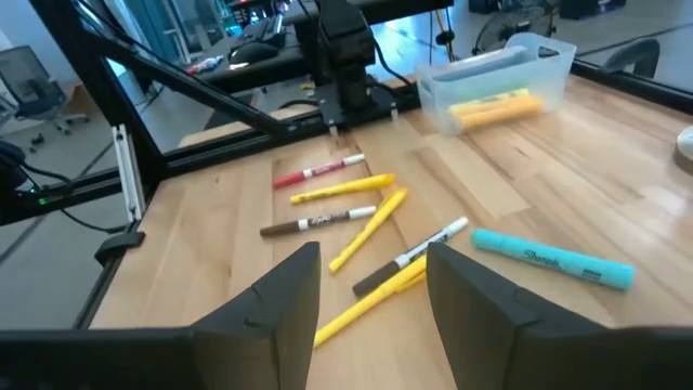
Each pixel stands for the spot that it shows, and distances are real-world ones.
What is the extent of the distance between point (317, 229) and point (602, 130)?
376mm

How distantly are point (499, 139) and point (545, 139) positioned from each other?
0.05 metres

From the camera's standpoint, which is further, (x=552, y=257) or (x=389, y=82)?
(x=389, y=82)

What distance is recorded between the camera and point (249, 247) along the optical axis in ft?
1.31

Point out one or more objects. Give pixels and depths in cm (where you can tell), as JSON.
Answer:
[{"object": "light-blue marker", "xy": [552, 260], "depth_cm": 28.5}, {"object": "clear tray", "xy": [498, 78]}]

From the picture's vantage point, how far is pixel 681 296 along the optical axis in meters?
0.25

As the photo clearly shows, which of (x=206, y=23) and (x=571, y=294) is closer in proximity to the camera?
(x=571, y=294)

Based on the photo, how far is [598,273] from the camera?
26.7 cm

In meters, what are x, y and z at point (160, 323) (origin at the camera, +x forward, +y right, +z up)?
(0.335, -0.176, -0.122)

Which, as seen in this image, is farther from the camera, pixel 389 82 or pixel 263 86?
pixel 263 86

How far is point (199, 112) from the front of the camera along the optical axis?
331.3cm

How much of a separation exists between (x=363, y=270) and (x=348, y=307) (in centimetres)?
4.2

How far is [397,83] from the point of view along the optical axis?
67.4 cm

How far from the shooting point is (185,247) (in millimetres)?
424

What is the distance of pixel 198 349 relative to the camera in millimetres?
34

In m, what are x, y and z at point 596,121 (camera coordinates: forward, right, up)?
(0.454, 0.331, 0.098)

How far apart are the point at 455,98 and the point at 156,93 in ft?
13.91

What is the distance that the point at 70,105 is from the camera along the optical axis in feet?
12.38
